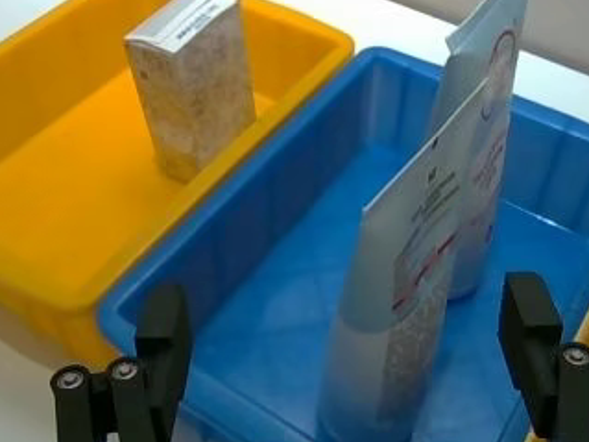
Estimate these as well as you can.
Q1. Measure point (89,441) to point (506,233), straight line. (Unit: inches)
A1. About 12.9 inches

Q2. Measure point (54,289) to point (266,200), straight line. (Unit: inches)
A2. About 4.9 inches

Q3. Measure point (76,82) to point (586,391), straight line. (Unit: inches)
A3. About 17.6 inches

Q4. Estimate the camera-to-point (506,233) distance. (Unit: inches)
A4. About 16.6 inches

